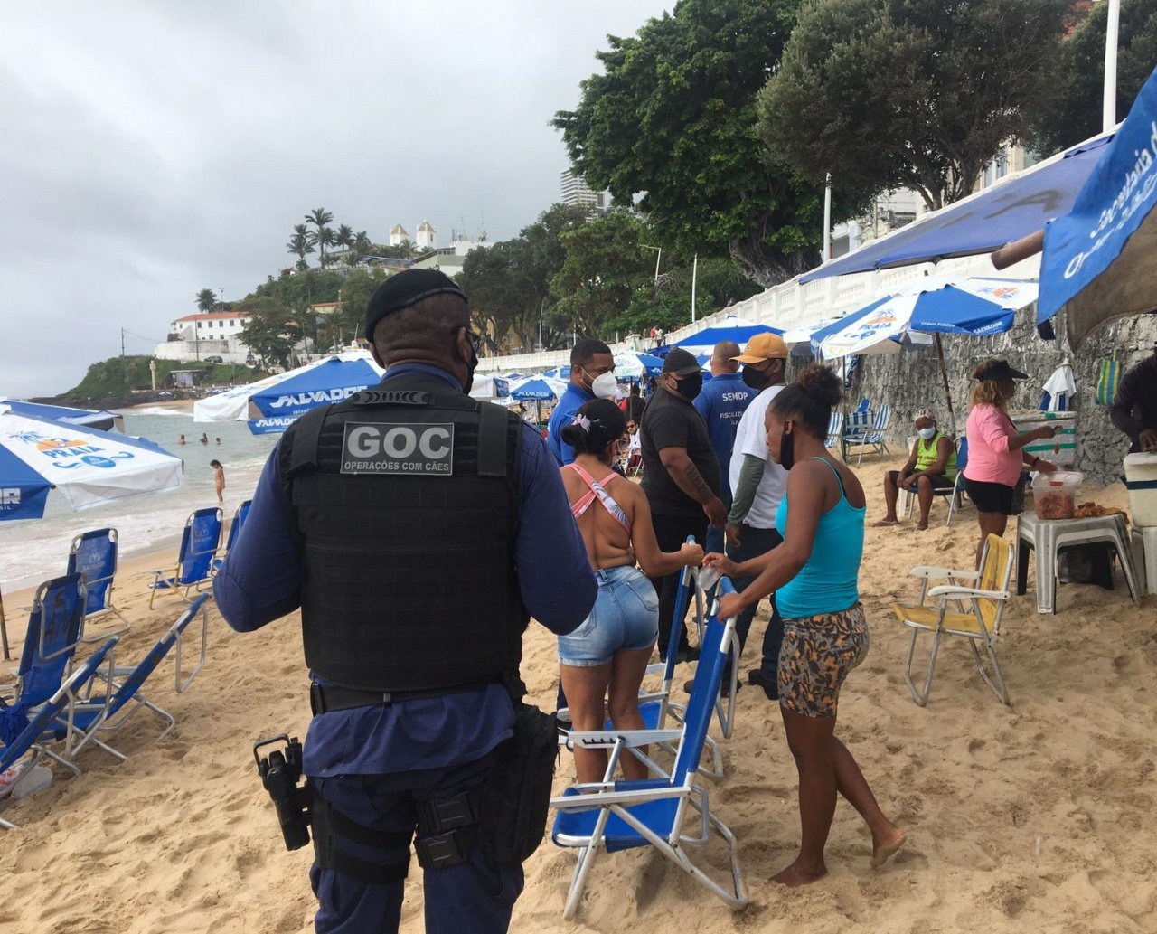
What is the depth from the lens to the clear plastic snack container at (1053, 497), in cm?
484.0
